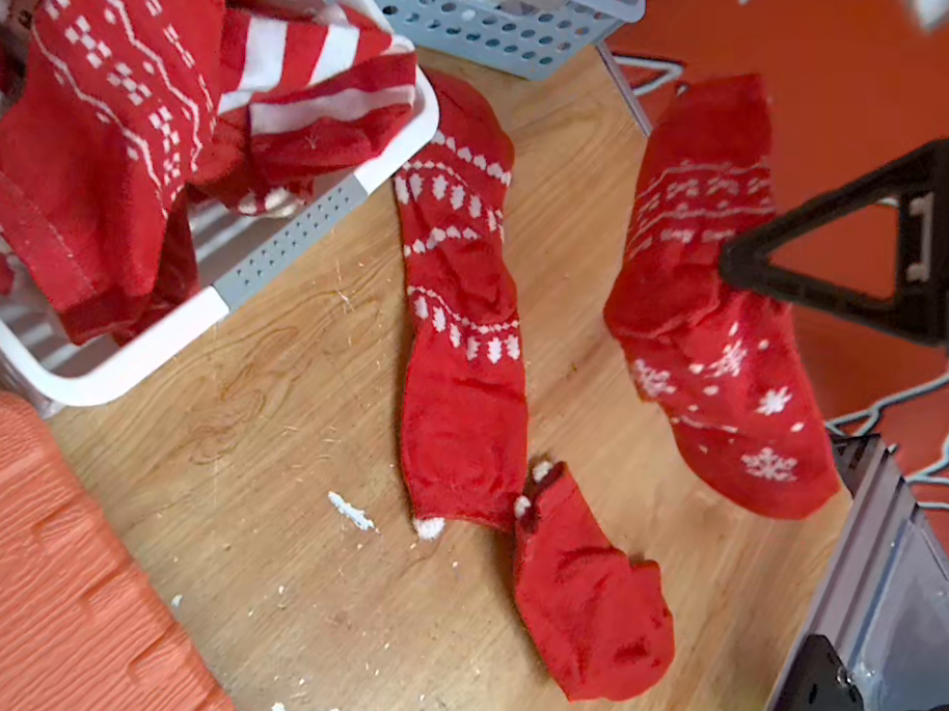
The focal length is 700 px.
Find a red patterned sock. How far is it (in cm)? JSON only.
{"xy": [468, 380], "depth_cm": 39.1}
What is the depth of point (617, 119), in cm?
52.0
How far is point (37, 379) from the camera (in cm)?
20.7
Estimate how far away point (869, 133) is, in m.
0.520
